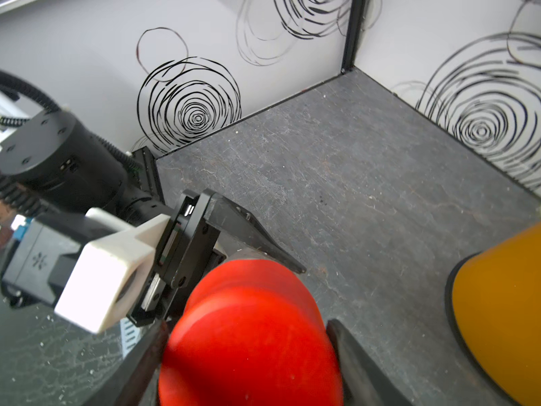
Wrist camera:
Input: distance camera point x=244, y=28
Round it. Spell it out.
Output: twenty-three inches
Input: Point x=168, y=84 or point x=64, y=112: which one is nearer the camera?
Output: point x=64, y=112
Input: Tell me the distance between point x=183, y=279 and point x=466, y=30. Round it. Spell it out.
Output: twenty-eight inches
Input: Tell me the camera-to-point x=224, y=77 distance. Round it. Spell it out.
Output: twenty-six inches
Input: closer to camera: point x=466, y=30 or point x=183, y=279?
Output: point x=183, y=279
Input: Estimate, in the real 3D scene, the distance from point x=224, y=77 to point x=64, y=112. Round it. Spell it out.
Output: twenty-three inches
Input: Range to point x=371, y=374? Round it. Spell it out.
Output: three inches
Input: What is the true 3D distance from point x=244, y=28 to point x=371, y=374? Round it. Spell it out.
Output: twenty-eight inches
